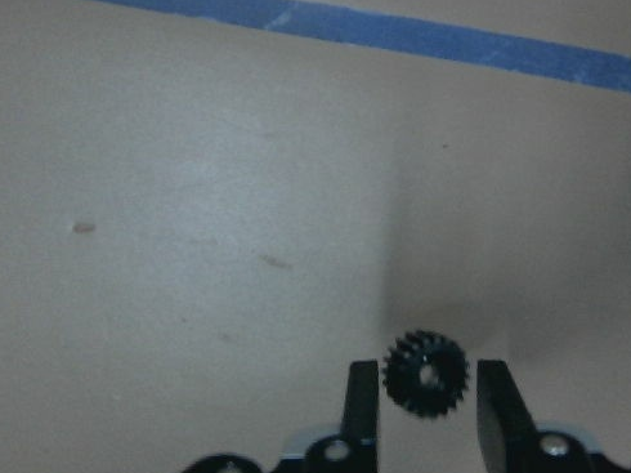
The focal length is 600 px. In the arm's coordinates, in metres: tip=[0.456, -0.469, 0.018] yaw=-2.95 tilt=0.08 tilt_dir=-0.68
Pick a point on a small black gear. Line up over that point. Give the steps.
Small black gear: at (425, 370)
Going straight down, the gripper lands at: (427, 382)
Offset right in the picture ≈ 0.000 m
Offset up in the picture ≈ 0.003 m
Picture right, in the arm's axes = (cos(yaw), sin(yaw)) = (cos(-2.95), sin(-2.95)) = (-0.982, -0.190)
Picture up, in the arm's axes = (-sin(yaw), cos(yaw)) = (0.190, -0.982)
Move = offset right * picture right + offset up * picture up = 0.000 * (-0.982, -0.190) + 0.003 * (0.190, -0.982) = (0.001, -0.003) m
New position = tip + move = (0.456, -0.469) + (0.001, -0.003) = (0.457, -0.472) m
Distance to move = sqrt(0.001^2 + (-0.003)^2) = 0.003 m
Lined up before moving (within 0.02 m)? 0.003 < 0.02, so yes
